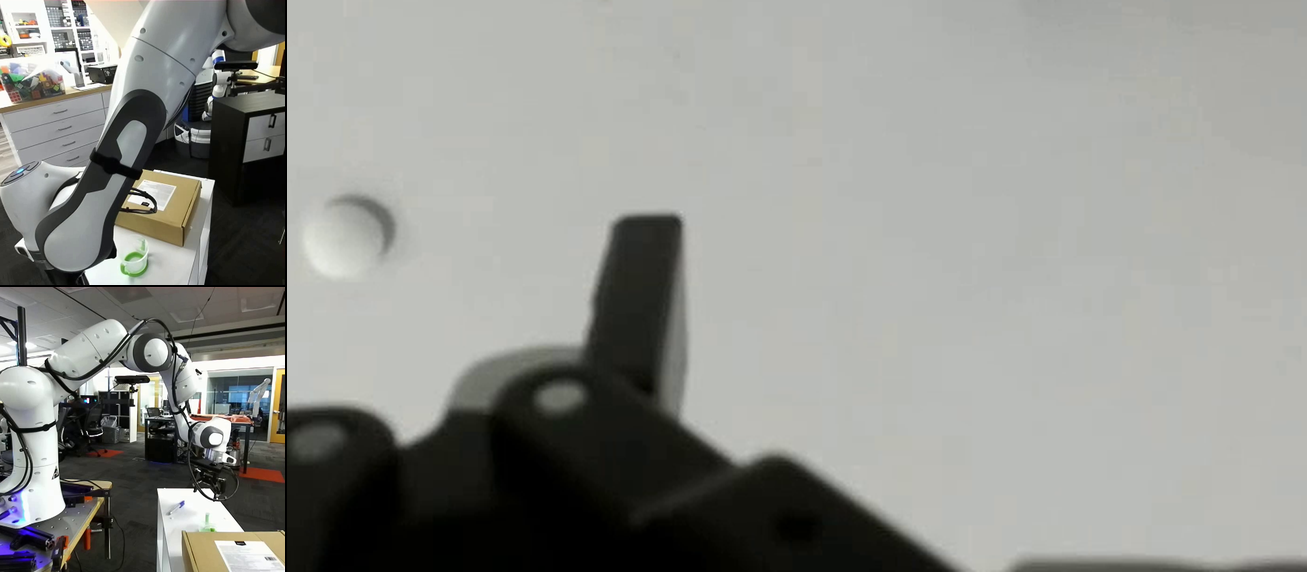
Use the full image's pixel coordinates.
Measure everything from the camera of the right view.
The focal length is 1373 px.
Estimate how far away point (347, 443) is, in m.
0.11
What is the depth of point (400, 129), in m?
0.22
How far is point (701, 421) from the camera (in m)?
0.24
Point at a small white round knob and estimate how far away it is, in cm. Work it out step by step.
Location: (345, 238)
Opposite edges: (300, 237), (396, 237)
Apparent span = 396 - 300 = 96 px
Real span ≈ 1.5 cm
Depth = focal length · real span / apparent span = 1373 · 1.5 / 96 = 21.5 cm
